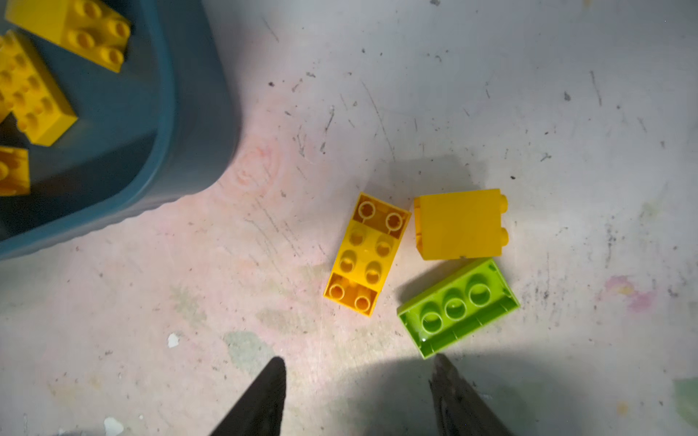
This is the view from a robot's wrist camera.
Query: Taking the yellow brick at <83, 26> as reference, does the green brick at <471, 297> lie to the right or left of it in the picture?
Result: right
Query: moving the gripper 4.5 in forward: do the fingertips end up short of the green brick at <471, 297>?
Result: nope
